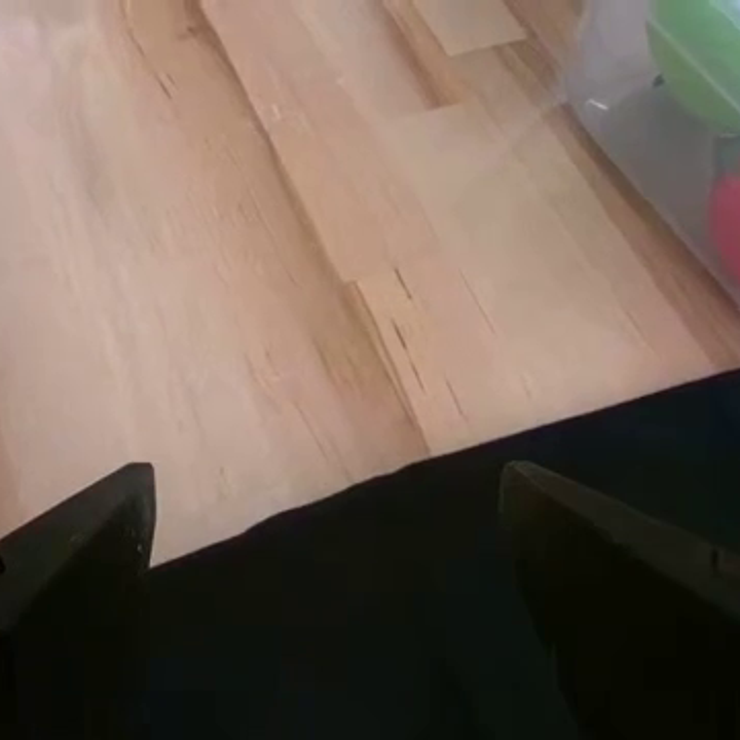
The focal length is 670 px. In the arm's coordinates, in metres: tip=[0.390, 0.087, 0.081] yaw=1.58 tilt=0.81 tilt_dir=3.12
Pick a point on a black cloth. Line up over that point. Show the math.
Black cloth: pixel (344, 630)
Where the gripper would land: (305, 573)
Offset right in the picture ≈ 0.010 m
Offset up in the picture ≈ -0.014 m
Picture right, in the arm's axes = (cos(yaw), sin(yaw)) = (cos(1.58), sin(1.58)) = (-0.009, 1.000)
Picture up, in the arm's axes = (-sin(yaw), cos(yaw)) = (-1.000, -0.009)
Move = offset right × picture right + offset up × picture up = 0.010 × (-0.009, 1.000) + (-0.014) × (-1.000, -0.009) = (0.014, 0.010) m
Target = tip + move = (0.390, 0.087) + (0.014, 0.010) = (0.404, 0.097) m
Length of the move = √(0.014² + 0.010²) = 0.017 m
Lined up already (within 0.02 m)? 0.017 < 0.02, so yes
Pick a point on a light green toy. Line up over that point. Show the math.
Light green toy: pixel (714, 62)
Where the gripper would land: (305, 573)
Offset right in the picture ≈ 0.120 m
Offset up in the picture ≈ 0.141 m
Picture right, in the arm's axes = (cos(yaw), sin(yaw)) = (cos(1.58), sin(1.58)) = (-0.009, 1.000)
Picture up, in the arm's axes = (-sin(yaw), cos(yaw)) = (-1.000, -0.009)
Move = offset right × picture right + offset up × picture up = 0.120 × (-0.009, 1.000) + 0.141 × (-1.000, -0.009) = (-0.142, 0.119) m
Target = tip + move = (0.390, 0.087) + (-0.142, 0.119) = (0.248, 0.206) m
Length of the move = √((-0.142)² + 0.119²) = 0.185 m
Lined up already (within 0.02 m)? 0.185 ≥ 0.02, so no
